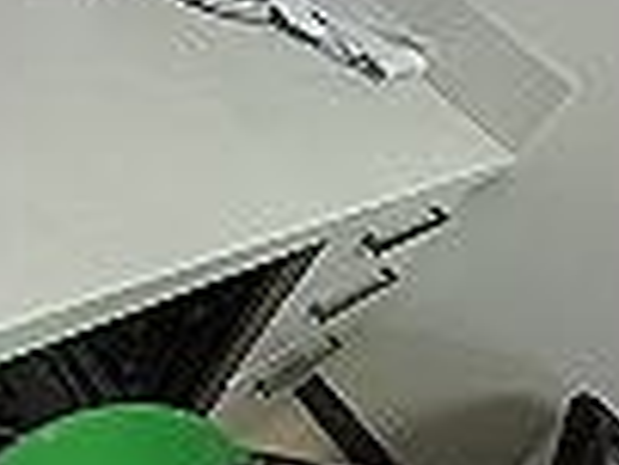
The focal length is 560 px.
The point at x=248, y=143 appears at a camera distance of 61.9 cm.
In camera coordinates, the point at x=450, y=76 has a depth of 108.7 cm.
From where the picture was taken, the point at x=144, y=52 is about 65.2 cm away.
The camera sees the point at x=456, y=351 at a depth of 122.8 cm.
